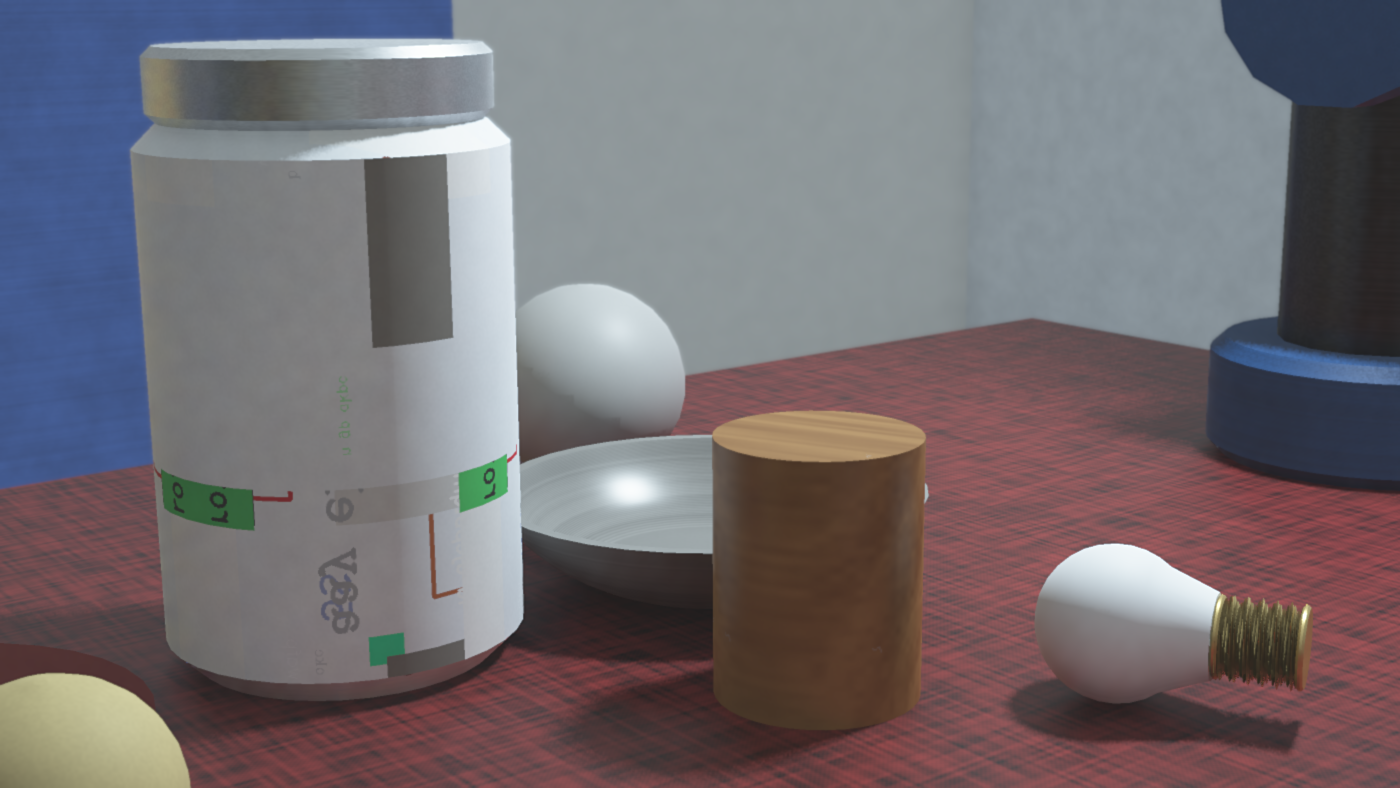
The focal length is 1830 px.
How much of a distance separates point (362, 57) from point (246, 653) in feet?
0.39

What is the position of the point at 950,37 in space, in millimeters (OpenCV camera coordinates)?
(612, -871, 4463)

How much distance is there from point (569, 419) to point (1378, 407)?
222mm

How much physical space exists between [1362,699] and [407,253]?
0.21 m

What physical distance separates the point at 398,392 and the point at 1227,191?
3.77 meters

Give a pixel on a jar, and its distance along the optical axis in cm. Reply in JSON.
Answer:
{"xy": [330, 361], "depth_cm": 34.3}

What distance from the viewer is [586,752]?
0.34m

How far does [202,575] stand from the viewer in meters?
0.36

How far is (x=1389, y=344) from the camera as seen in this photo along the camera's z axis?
20.32 inches

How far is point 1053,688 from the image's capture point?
368mm

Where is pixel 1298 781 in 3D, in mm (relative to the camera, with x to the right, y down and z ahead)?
(106, 69, 324)

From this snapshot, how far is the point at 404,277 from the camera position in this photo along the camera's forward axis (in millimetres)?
345

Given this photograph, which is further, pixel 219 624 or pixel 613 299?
pixel 613 299

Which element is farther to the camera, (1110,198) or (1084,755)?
(1110,198)

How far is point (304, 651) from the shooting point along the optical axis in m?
0.35

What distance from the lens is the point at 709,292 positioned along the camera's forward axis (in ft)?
13.79

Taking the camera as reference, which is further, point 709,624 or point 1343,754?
point 709,624

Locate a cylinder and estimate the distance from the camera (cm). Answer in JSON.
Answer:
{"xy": [818, 568], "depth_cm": 34.1}

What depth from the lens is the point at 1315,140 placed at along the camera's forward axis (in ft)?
1.71
